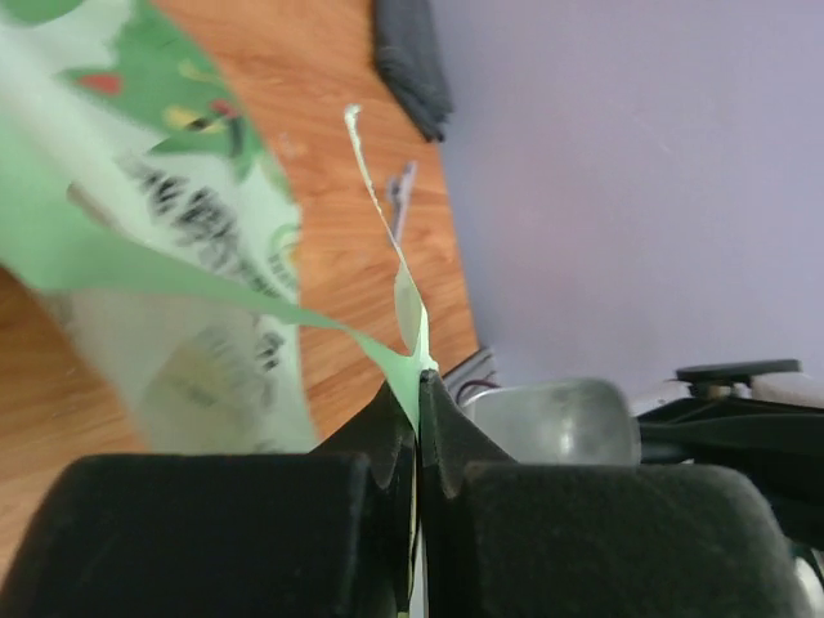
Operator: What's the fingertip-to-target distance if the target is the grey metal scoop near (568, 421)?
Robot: 15.0 cm
